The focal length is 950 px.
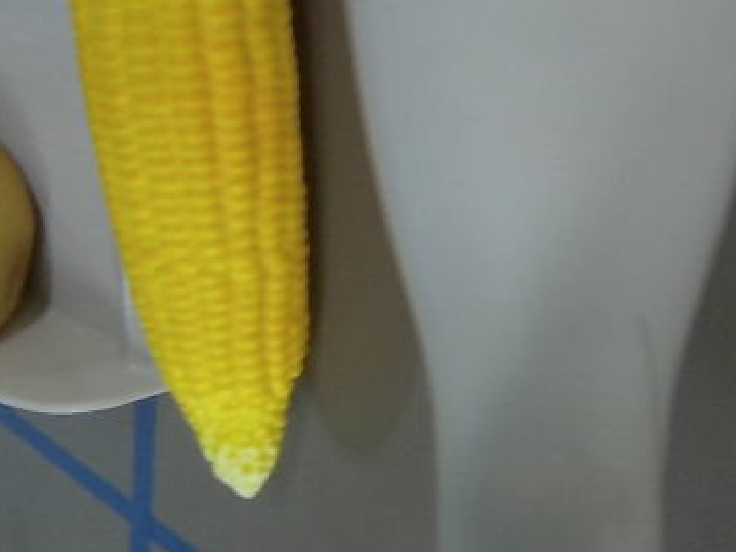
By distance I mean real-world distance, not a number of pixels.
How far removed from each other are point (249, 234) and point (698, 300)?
0.103 meters

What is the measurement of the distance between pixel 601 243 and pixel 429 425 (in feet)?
0.301

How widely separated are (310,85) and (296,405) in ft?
0.302

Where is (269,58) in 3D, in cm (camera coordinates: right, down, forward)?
(-2.2, -4.9, 21.3)

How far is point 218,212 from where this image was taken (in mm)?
221

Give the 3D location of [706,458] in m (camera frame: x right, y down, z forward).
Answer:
(0.070, 0.038, 0.193)

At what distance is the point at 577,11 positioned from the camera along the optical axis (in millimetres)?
151

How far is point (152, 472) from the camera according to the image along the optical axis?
0.328m

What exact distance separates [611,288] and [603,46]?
0.042 m

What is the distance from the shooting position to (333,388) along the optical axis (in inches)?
10.18

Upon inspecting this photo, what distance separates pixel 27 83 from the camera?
1.009ft

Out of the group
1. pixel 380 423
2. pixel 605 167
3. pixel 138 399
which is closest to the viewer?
pixel 605 167

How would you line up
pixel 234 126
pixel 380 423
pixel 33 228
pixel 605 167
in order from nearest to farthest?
1. pixel 605 167
2. pixel 234 126
3. pixel 380 423
4. pixel 33 228

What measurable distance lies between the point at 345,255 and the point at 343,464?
0.204 ft

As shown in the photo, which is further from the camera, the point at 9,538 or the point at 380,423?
the point at 9,538

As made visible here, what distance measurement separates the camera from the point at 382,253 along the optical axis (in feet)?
0.762

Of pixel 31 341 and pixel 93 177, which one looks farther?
pixel 31 341

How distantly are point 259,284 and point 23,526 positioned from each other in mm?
225

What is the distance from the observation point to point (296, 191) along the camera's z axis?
0.759ft

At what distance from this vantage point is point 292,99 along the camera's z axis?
0.729 feet

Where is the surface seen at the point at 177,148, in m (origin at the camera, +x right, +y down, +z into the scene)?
(-0.043, -0.029, 0.216)

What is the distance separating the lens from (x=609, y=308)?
0.166 metres

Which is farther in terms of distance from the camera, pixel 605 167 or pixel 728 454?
pixel 728 454
